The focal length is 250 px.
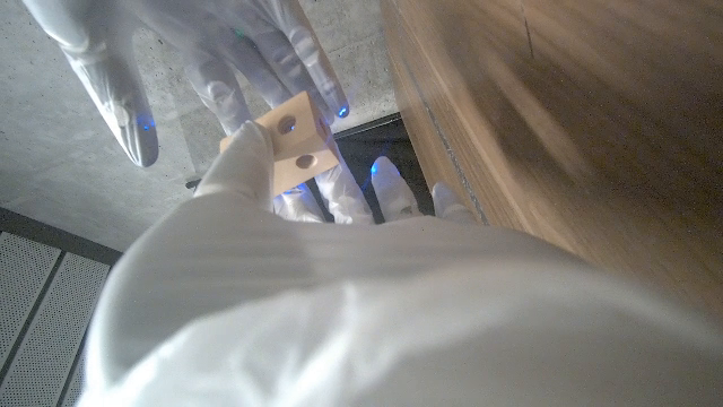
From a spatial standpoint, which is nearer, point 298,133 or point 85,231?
point 298,133

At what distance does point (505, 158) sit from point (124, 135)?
0.275 meters

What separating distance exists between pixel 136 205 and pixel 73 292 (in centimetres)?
48.2

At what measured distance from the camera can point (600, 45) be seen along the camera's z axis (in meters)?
0.107

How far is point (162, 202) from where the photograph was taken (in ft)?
3.570

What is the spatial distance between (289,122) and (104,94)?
10.8cm

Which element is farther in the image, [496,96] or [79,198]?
[79,198]

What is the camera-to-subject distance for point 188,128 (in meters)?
0.830

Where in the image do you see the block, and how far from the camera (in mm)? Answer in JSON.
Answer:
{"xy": [294, 143], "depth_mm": 132}

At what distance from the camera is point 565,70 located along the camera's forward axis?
12.8cm

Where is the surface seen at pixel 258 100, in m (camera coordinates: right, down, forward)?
(-0.309, -0.320, 0.796)

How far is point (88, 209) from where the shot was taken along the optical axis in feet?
3.431

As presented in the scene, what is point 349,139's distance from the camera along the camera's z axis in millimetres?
869

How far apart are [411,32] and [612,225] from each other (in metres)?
0.396

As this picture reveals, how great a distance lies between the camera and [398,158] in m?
0.746

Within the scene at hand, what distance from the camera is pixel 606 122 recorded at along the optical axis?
11.3cm

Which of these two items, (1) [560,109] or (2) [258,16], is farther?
(2) [258,16]

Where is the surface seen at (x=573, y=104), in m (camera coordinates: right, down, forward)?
(0.112, -0.050, 0.129)
